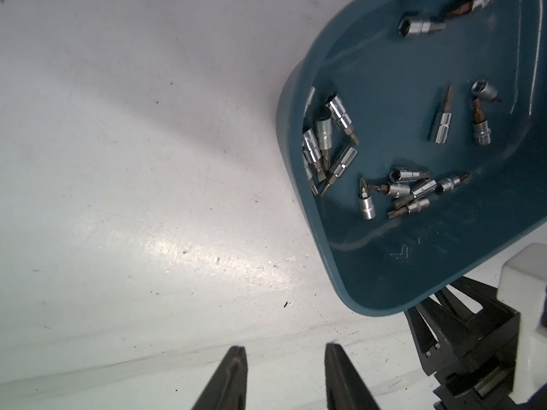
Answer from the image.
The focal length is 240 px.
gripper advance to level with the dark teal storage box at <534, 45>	6.5 inches.
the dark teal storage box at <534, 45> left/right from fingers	Right: 8.2 inches.
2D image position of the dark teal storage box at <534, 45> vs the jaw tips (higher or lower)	Higher.
